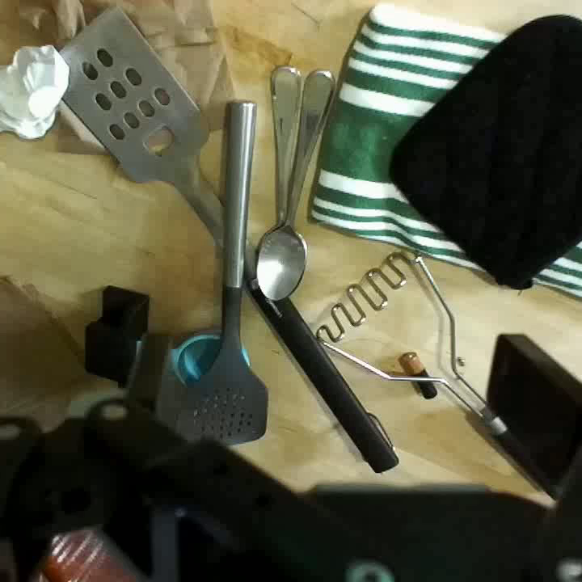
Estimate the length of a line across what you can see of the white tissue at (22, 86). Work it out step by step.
Real size ≈ 7.1 cm
Edge pixels: (21, 137), (23, 47)
Apparent size = √((23 - 21)² + (137 - 47)²) = 90 px
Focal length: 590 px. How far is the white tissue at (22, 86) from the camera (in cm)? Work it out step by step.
Distance from the camera = focal length × real size / apparent size = 590 × 7.1 / 90 = 46.5 cm
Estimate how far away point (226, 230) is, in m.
0.512
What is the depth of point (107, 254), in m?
0.568
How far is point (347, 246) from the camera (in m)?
0.520
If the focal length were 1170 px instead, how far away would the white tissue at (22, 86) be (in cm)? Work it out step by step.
Distance from the camera = focal length × real size / apparent size = 1170 × 7.1 / 90 = 92.3 cm
